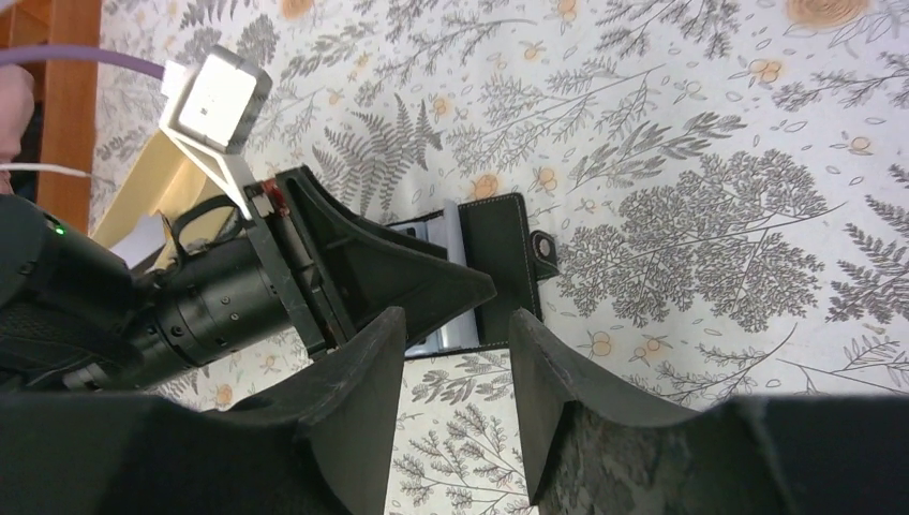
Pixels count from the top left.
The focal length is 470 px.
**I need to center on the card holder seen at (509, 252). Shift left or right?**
Right.

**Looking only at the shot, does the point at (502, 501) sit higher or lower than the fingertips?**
Lower.

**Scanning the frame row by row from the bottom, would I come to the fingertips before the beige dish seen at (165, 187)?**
Yes.

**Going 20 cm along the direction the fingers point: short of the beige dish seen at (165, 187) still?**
Yes.

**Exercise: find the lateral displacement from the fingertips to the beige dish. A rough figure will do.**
Left by 29 cm.

